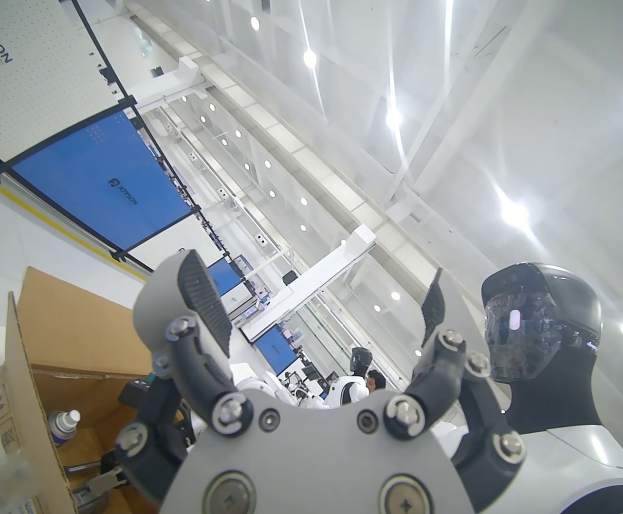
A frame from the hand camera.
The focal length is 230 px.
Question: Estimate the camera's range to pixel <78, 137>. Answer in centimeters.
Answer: 162.9 cm

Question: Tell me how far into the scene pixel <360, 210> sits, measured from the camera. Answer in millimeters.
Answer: 5334 mm

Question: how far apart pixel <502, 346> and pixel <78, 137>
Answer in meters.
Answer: 2.704 m

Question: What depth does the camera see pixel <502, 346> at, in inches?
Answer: 15.3 in

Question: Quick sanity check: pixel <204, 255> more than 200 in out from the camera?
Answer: No

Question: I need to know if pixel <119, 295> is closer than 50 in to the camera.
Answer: No

